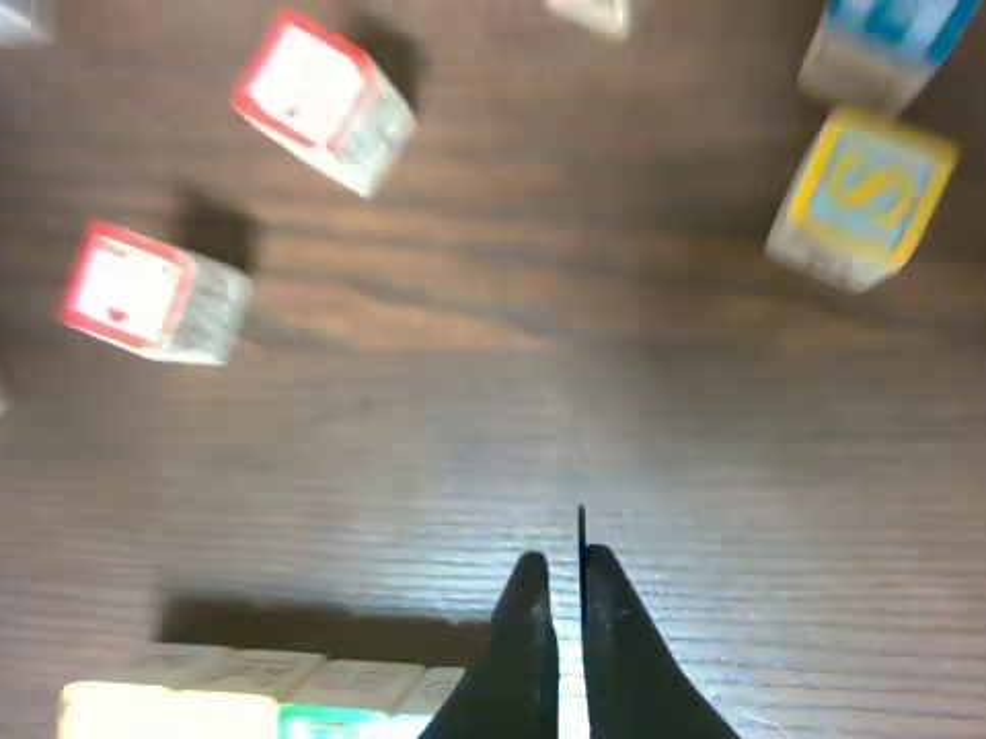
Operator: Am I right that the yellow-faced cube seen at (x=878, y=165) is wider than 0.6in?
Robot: yes
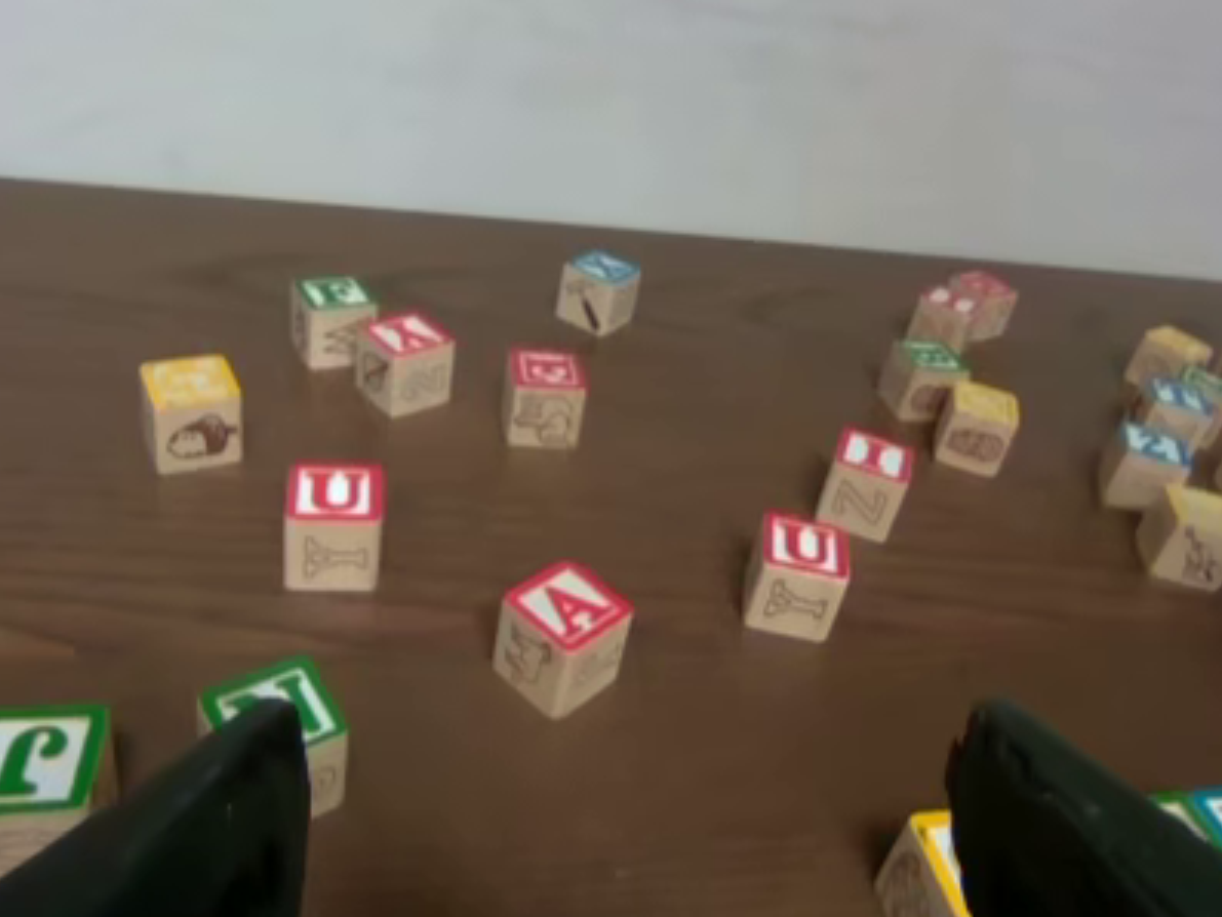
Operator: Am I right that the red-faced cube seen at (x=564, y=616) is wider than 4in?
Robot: no
